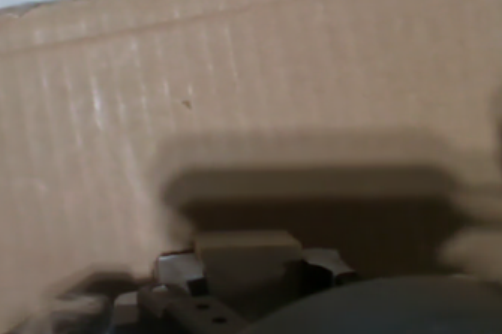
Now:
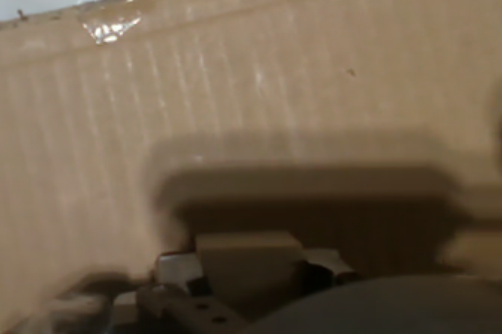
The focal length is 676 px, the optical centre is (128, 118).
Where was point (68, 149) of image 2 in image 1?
out of view
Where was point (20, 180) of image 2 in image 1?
out of view
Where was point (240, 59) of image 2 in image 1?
[82, 85]
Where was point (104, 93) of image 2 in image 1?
out of view
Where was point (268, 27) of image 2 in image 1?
[111, 55]
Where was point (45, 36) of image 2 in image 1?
out of view
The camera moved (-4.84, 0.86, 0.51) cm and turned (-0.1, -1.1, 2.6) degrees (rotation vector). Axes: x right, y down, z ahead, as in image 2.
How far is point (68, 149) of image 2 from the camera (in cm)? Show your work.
In image 1: out of view, so can't triangulate
Depth by eye ≈ 22.4 cm
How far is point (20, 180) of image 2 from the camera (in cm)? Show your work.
In image 1: out of view, so can't triangulate
Depth by eye ≈ 22.4 cm
